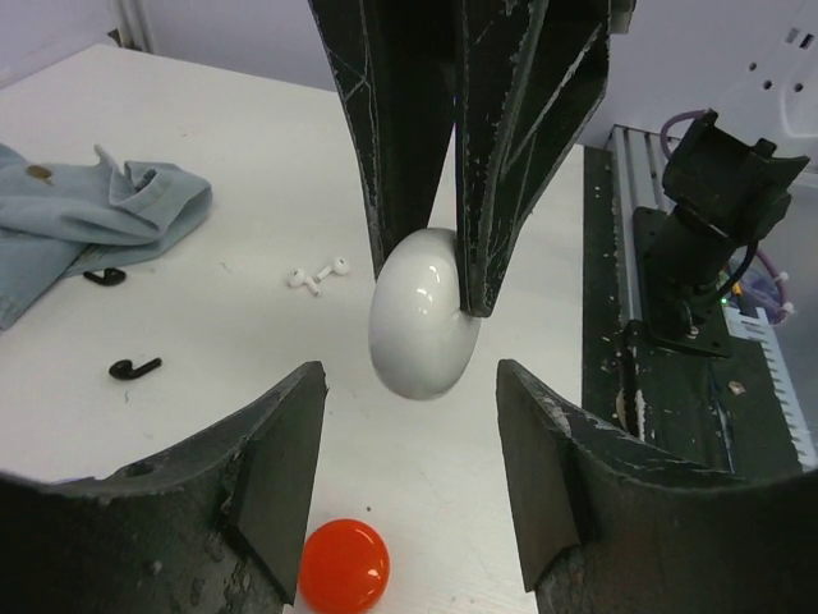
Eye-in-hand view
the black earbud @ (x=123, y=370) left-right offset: 7.7in left.
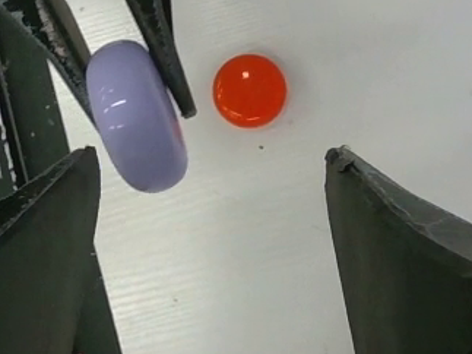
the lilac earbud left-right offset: 1.0in left.
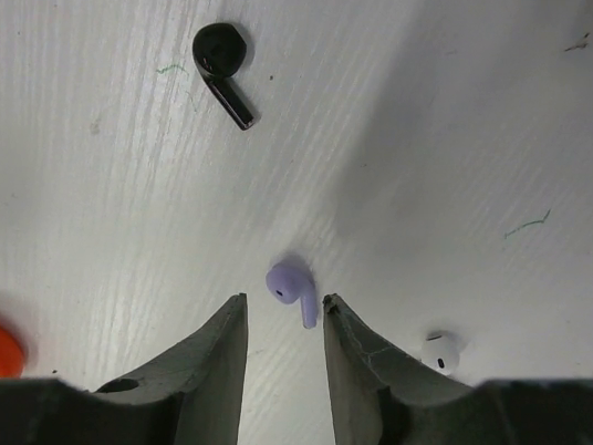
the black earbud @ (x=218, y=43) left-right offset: 0.8in left.
